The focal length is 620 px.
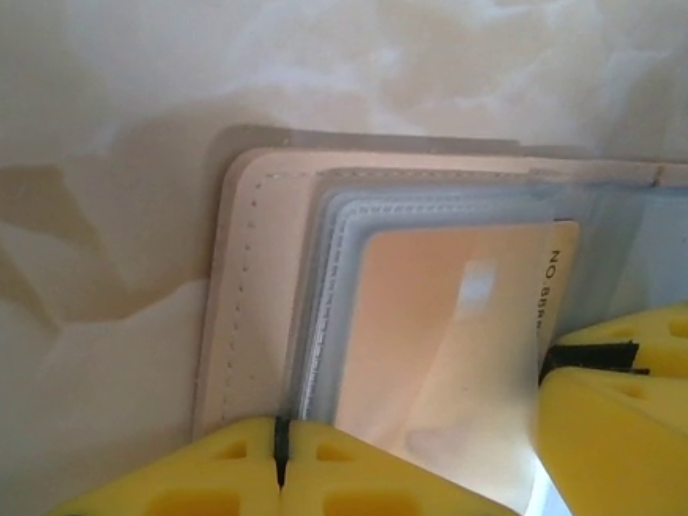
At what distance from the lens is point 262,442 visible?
82 millimetres

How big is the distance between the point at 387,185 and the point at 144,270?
37 mm

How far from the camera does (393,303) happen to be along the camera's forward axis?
0.098 m

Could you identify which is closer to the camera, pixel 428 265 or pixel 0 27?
pixel 0 27

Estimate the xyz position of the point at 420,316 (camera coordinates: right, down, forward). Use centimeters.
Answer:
(1.2, 0.9, 10.3)

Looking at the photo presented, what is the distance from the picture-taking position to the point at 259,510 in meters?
0.066

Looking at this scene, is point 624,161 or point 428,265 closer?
point 428,265

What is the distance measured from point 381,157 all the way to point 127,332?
0.044 meters

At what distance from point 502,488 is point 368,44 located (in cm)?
9.9

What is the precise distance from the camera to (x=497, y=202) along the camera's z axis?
0.349 ft

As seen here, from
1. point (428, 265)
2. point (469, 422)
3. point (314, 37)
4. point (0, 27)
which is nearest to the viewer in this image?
point (0, 27)

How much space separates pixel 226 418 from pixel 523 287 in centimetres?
6.0

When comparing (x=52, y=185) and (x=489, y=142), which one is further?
(x=489, y=142)

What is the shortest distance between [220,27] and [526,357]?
87mm

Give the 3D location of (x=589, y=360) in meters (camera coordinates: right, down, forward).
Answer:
(0.047, 0.020, 0.126)

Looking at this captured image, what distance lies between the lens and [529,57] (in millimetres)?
106

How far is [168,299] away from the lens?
79 millimetres

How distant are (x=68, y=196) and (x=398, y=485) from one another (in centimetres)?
5.0

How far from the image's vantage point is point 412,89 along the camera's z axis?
0.304 feet

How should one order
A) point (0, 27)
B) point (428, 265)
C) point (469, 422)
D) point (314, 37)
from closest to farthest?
point (0, 27) → point (314, 37) → point (428, 265) → point (469, 422)

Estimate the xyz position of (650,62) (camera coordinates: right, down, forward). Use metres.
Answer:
(0.061, -0.039, 0.129)

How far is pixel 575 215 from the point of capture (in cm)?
12.3

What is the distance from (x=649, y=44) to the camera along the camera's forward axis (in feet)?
0.415
